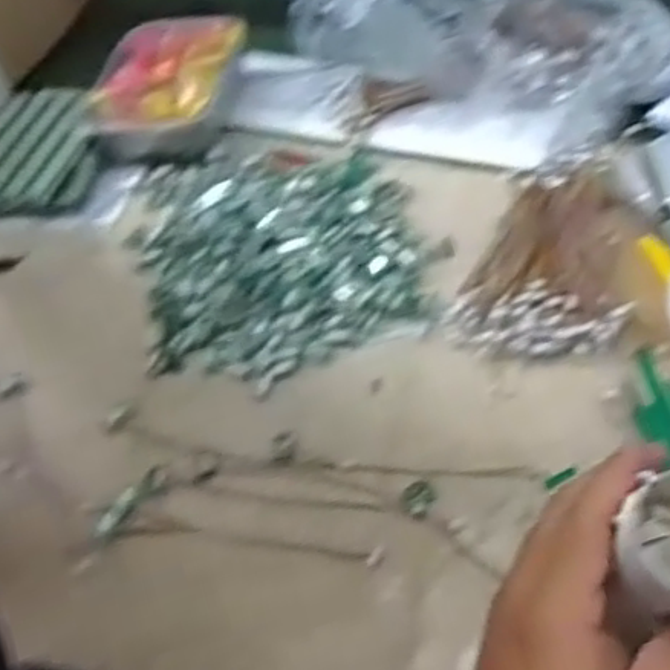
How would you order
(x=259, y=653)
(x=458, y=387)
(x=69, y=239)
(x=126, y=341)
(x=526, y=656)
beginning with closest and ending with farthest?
(x=526, y=656), (x=259, y=653), (x=458, y=387), (x=126, y=341), (x=69, y=239)

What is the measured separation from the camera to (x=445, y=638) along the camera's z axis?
461 millimetres

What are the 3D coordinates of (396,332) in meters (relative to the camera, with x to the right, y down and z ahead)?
(0.042, -0.002, 0.589)

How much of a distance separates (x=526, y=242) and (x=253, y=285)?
18.6 centimetres

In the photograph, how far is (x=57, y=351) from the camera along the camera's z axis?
64.5cm

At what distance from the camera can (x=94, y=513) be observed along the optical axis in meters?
0.546

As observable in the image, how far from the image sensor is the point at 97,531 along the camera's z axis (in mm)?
534

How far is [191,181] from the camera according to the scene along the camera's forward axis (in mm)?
713

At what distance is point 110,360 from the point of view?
0.630m

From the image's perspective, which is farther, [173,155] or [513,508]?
[173,155]

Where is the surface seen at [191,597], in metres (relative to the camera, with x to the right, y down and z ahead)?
(-0.072, 0.138, 0.504)

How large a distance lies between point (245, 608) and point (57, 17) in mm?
639

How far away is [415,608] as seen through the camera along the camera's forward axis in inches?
18.68

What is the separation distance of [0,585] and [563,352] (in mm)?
333

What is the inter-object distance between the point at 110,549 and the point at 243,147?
1.126 feet

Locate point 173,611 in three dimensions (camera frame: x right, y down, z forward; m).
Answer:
(-0.080, 0.143, 0.498)

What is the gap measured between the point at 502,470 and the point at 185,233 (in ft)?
0.945

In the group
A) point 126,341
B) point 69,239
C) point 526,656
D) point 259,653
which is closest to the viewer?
point 526,656

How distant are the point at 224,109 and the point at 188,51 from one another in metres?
0.052

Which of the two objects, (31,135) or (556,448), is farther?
(31,135)

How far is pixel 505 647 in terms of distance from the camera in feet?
1.206

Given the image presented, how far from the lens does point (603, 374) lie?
532 mm

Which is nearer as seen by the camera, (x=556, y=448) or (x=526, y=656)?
(x=526, y=656)
